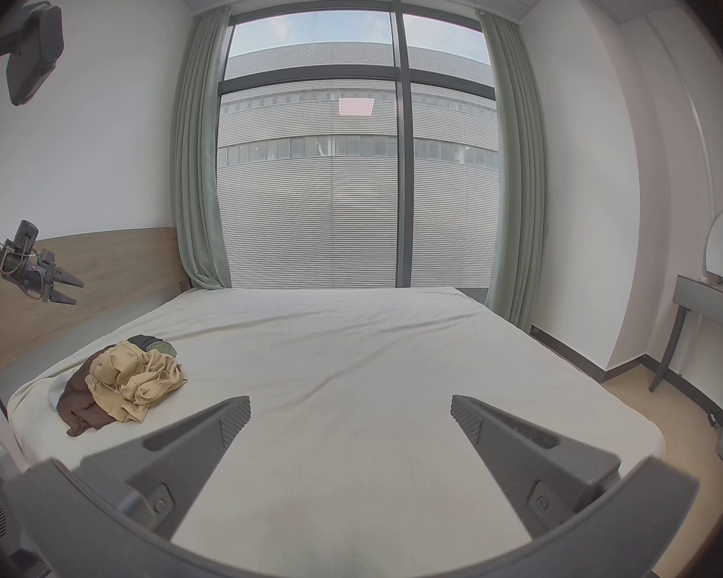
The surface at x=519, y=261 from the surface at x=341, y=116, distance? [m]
~1.66 metres
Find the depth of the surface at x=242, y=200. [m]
~1.37 metres
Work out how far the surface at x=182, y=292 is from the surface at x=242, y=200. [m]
~0.80 metres
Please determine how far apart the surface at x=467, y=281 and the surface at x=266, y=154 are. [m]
~1.73 metres
